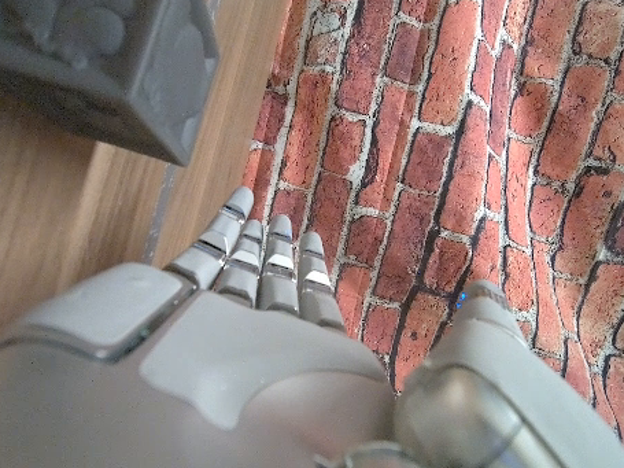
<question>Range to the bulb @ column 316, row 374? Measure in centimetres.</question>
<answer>I can't find the bulb in this picture.</answer>
<question>Do you think the point at column 154, row 47 or the point at column 558, row 70 is closer to the camera?</question>
<answer>That's the point at column 154, row 47.</answer>
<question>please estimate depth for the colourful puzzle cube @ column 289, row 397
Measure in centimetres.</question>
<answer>This image doesn't seem to have a colourful puzzle cube in it.</answer>
<question>Guess how far the point at column 372, row 297 is from the lens. Measure in centimetres.</question>
<answer>Approximately 55.3 centimeters.</answer>
<question>please estimate depth for the block @ column 84, row 61
Measure in centimetres.</question>
<answer>Maybe 9.0 centimeters.</answer>
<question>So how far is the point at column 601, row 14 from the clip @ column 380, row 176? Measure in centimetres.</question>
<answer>I can't answer that: there isn't a clip in the photo.</answer>
